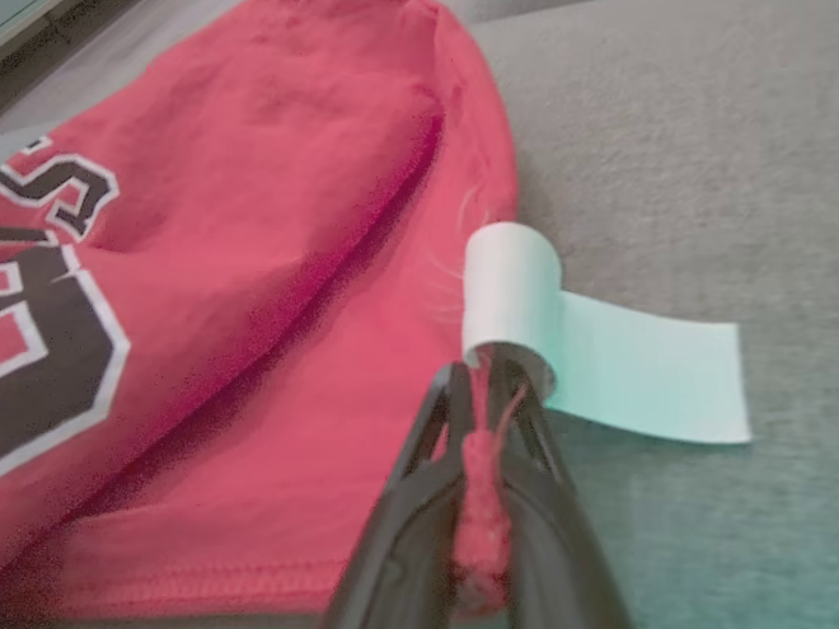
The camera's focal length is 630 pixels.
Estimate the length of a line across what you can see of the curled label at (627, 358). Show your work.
Physical span ≈ 5.2 cm
Edges: (465, 283), (747, 415)
Apparent span = √((747 - 465)² + (415 - 283)²) = 311 px
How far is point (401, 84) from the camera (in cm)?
17.0
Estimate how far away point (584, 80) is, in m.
0.195
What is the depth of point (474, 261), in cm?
10.8
